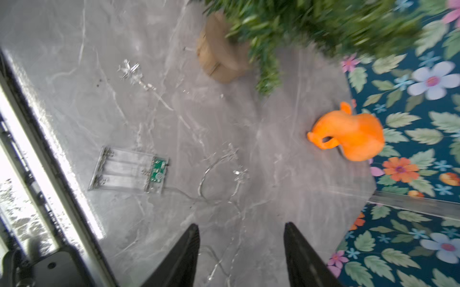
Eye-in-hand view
* **the orange soft toy L/R:** right
* **camera depth of the orange soft toy:** 38.8 cm
